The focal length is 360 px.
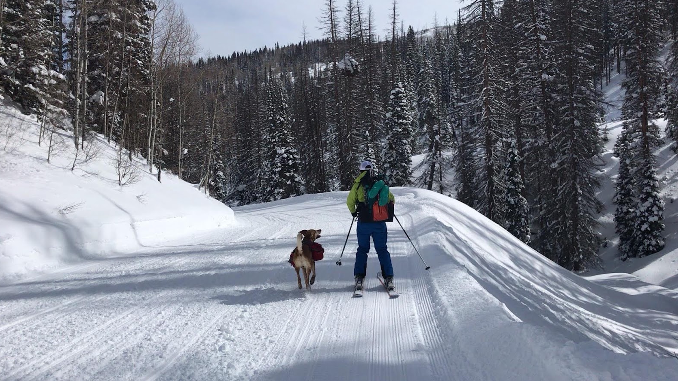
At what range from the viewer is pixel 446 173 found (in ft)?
114

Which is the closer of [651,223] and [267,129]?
[651,223]

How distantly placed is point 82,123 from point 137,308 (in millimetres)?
12594

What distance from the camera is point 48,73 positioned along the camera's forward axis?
592 inches

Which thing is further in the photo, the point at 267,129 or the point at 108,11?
the point at 267,129

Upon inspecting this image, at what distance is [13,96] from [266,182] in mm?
22751

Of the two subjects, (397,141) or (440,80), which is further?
(440,80)

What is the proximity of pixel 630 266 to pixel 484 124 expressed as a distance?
13.4 meters

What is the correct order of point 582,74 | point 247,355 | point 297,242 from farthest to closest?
point 582,74
point 297,242
point 247,355

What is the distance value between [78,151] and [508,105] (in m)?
23.5

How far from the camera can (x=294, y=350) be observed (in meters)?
3.80

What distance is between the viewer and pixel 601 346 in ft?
11.3

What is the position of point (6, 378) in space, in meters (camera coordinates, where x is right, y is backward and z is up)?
(-2.98, -3.22, -1.68)

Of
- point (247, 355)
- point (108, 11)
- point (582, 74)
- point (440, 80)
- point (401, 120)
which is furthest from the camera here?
point (440, 80)

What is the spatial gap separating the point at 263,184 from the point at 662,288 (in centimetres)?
3275

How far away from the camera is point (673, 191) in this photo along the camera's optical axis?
29.2 m

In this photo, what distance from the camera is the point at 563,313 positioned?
271 inches

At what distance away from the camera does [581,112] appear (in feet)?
67.4

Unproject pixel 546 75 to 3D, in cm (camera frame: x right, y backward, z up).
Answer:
(1256, -2183, 696)

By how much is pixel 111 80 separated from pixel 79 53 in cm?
570

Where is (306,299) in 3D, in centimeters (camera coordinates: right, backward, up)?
(-49, -544, -165)

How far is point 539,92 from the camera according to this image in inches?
891

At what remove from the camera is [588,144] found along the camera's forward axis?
20.5m
